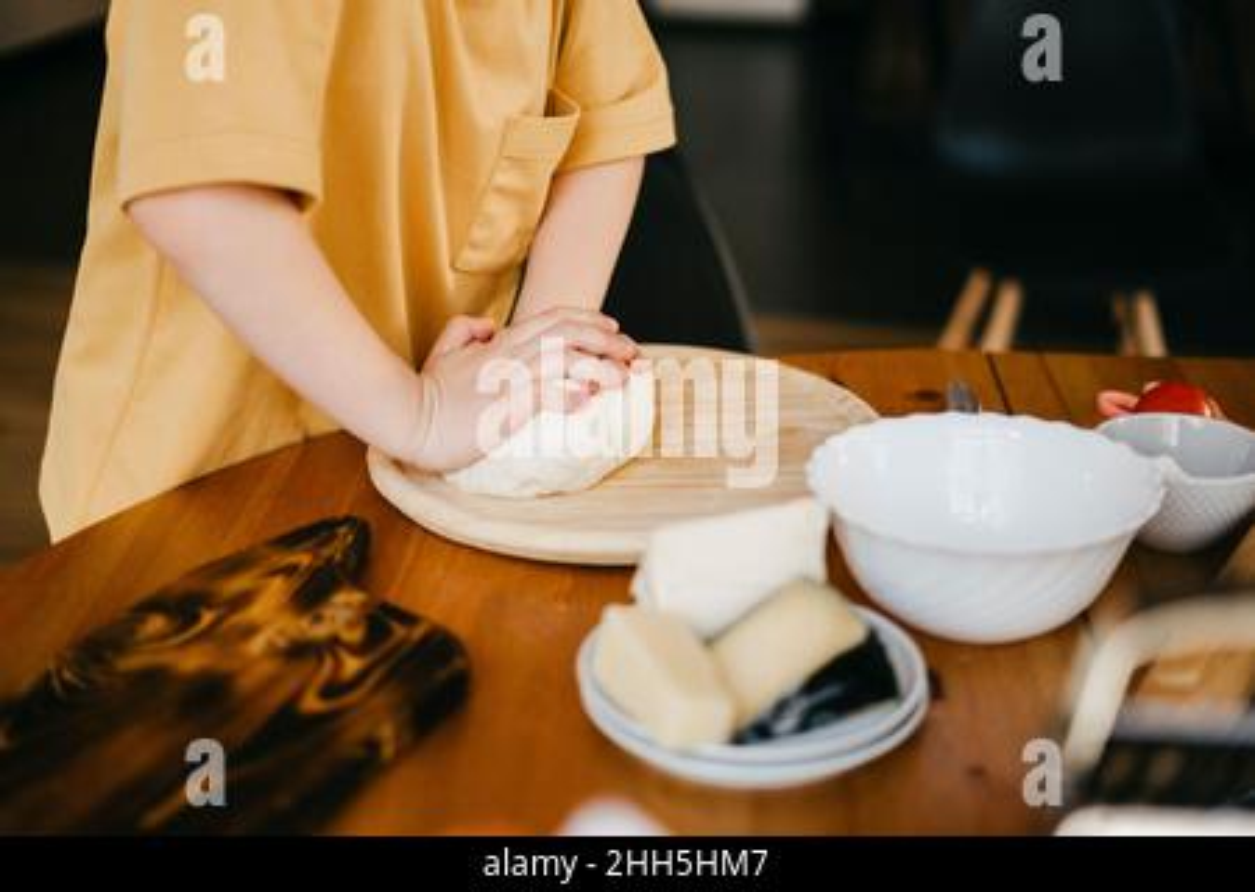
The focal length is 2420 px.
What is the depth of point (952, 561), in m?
1.41
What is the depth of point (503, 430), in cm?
163.1
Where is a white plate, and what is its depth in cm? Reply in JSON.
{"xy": [782, 751], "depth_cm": 131.1}
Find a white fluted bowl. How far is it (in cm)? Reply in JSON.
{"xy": [983, 517], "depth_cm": 153.3}
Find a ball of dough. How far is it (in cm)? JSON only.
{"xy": [567, 447], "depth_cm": 161.9}
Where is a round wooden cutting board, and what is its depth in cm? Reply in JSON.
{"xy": [656, 469], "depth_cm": 168.1}
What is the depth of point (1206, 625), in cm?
147.4
